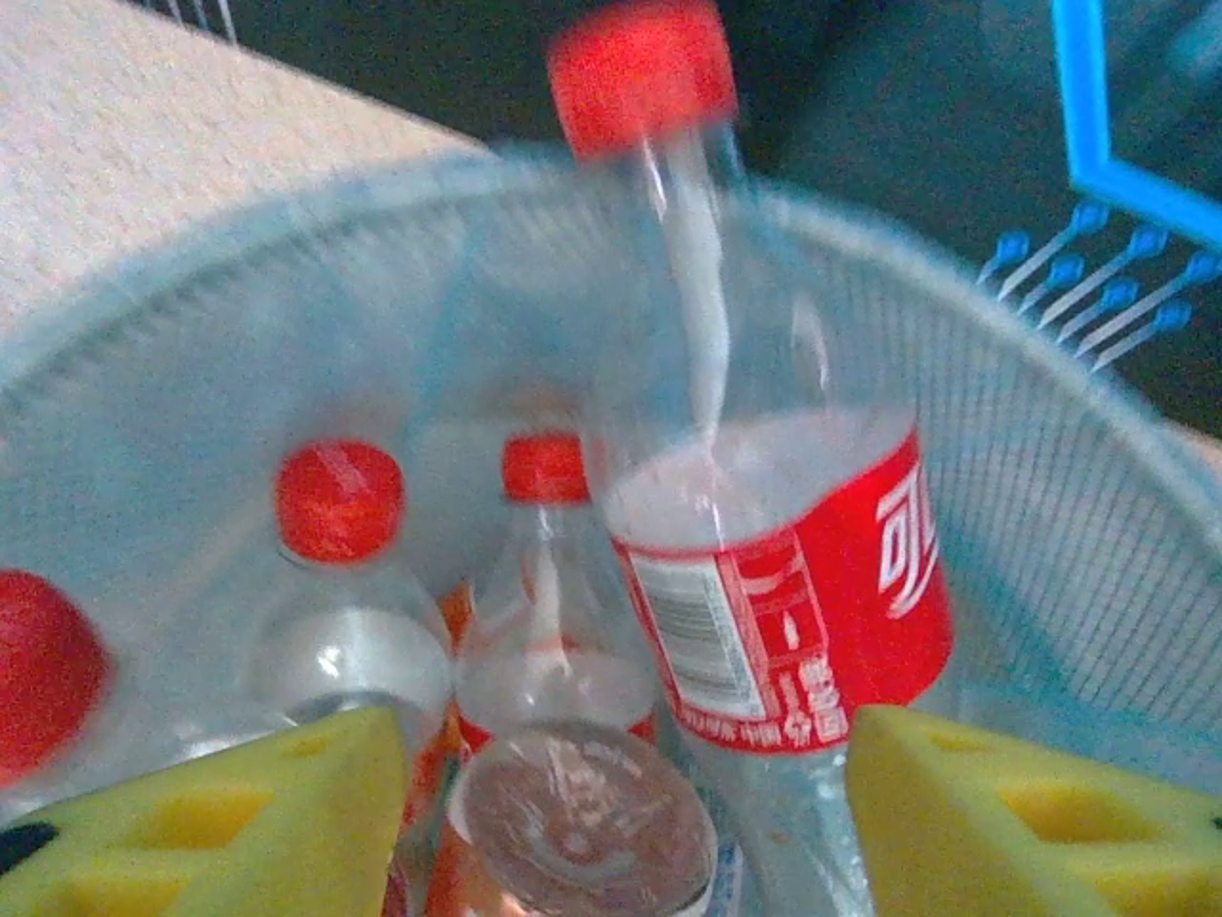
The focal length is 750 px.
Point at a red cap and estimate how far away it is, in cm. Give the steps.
Location: (340, 495)
Edges: (277, 501), (405, 501)
Span in pixels = 405 - 277 = 128 px
Physical span ≈ 3.0 cm
Depth = focal length * physical span / span in pixels = 750 * 3.0 / 128 = 17.6 cm
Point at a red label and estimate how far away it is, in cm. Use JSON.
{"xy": [808, 621], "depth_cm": 13.1}
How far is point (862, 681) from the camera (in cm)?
13.5
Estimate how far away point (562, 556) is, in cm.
21.5
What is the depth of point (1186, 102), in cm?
34.4
